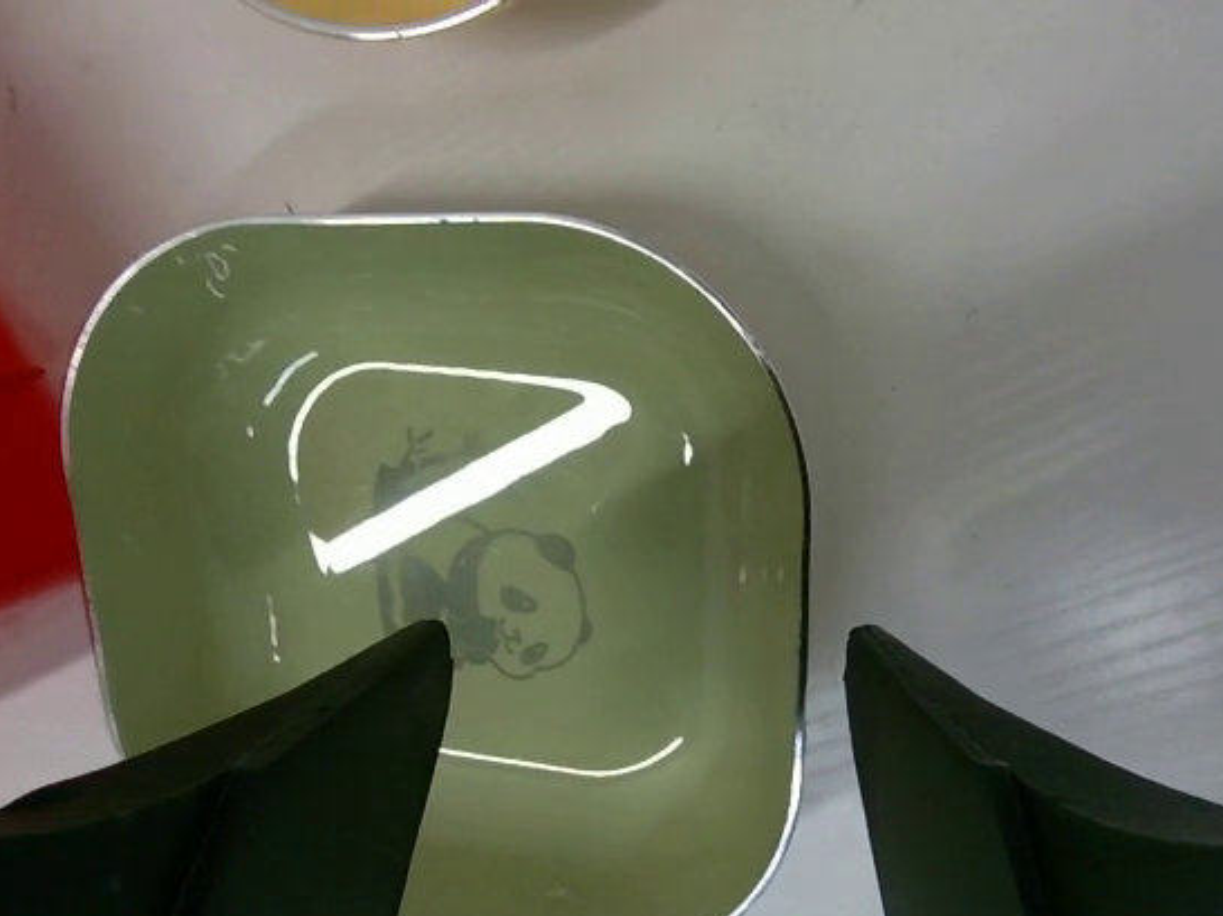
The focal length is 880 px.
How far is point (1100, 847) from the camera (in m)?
0.060
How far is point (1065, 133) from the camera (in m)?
0.150
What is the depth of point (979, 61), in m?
0.150
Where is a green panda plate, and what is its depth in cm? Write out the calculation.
Pixel: (435, 538)
Endpoints: (86, 592), (805, 592)
Size in pixels = 805 - 86 = 719 px
Physical size: about 14.7 cm
Distance = focal length * physical size / size in pixels = 880 * 14.7 / 719 = 18.0 cm
